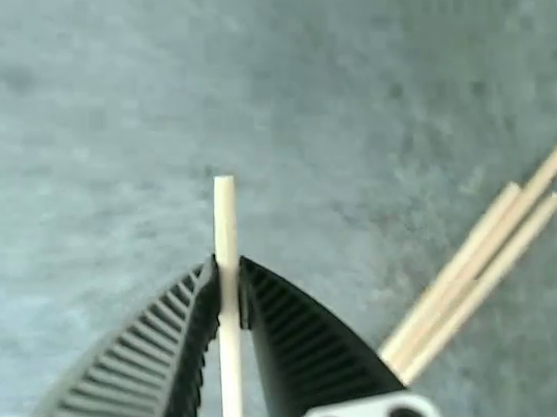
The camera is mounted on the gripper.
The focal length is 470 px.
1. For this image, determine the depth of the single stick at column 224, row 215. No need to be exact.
Estimated at 0.13 m.
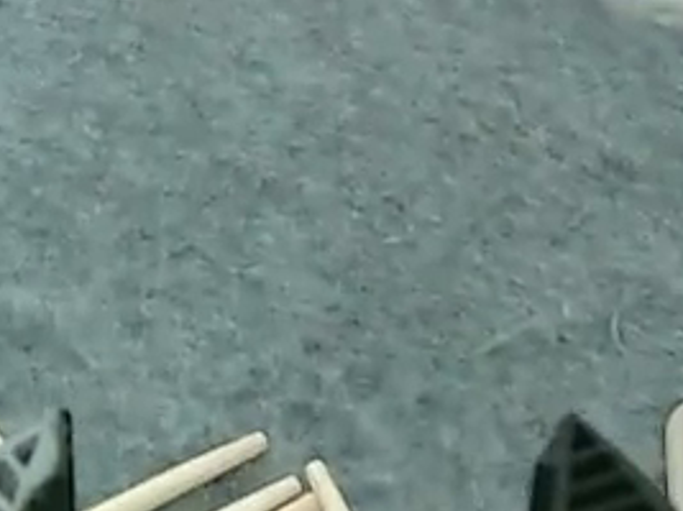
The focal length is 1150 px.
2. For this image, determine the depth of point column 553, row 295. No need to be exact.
Estimated at 0.31 m.
